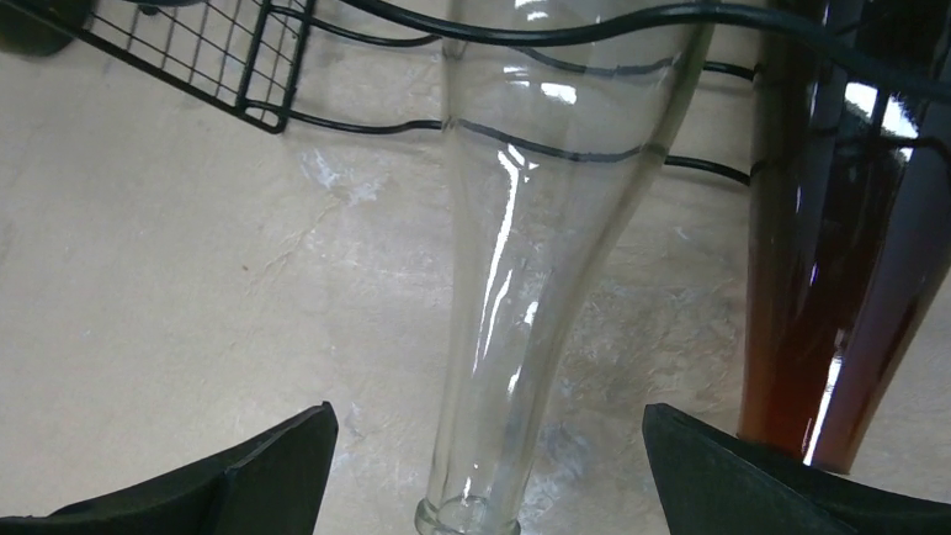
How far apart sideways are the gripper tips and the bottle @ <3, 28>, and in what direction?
left by 9.3in

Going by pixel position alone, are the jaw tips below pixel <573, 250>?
yes

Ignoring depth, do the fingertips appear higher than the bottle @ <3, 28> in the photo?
no

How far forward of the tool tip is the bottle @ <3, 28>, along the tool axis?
7.6in

